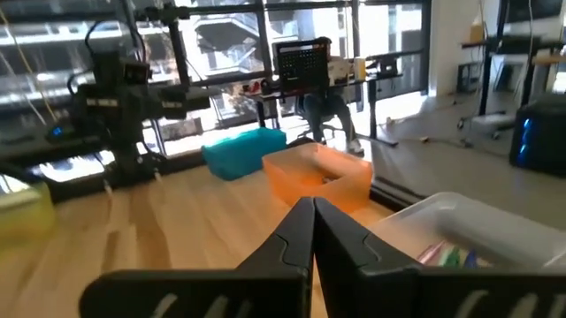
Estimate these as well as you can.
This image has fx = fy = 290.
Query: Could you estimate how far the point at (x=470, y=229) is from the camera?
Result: 33.5 centimeters
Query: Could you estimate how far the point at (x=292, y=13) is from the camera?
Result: 400.3 centimeters
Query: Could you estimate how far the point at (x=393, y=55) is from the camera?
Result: 494.6 centimeters
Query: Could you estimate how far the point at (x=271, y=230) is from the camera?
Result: 43.4 centimeters
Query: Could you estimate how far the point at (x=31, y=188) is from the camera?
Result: 52.3 centimeters
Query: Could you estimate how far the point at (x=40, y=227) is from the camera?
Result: 48.2 centimeters
